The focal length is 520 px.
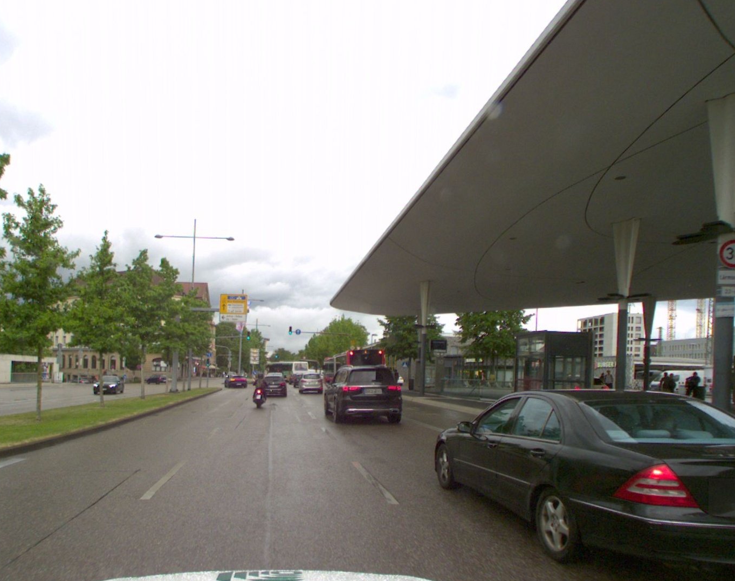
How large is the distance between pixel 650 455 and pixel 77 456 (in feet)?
28.6

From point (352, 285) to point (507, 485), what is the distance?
33.9 m

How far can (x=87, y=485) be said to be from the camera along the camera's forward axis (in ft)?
20.5

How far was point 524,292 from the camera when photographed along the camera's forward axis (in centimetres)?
3846

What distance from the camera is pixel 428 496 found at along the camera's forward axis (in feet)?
21.4

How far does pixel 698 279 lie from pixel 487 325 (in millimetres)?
27652

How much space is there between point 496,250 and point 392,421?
12.9m

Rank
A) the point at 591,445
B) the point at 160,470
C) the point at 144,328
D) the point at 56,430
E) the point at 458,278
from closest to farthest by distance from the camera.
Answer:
the point at 591,445 < the point at 160,470 < the point at 56,430 < the point at 144,328 < the point at 458,278

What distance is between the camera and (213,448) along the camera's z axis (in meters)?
10.1

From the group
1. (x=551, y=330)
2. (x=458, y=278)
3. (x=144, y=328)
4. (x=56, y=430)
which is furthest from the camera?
(x=458, y=278)

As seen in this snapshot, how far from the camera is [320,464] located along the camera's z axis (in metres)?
8.65

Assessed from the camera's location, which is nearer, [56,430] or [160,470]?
[160,470]

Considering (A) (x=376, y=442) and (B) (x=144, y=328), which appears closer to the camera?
(A) (x=376, y=442)

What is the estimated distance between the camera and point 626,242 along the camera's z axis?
22.1 meters

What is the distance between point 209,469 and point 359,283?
30230 millimetres

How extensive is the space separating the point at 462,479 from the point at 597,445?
2.68 m

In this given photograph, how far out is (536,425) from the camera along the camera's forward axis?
17.1ft

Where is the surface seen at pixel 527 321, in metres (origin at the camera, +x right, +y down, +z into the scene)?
(17.17, 3.84, 64.55)

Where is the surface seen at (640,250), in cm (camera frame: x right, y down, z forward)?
(1169, -147, 2717)

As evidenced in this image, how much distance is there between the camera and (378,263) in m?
31.5

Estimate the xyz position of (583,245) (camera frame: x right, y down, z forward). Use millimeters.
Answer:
(8987, -1724, 25944)

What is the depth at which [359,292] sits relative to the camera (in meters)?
40.8

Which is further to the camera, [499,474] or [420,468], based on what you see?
[420,468]
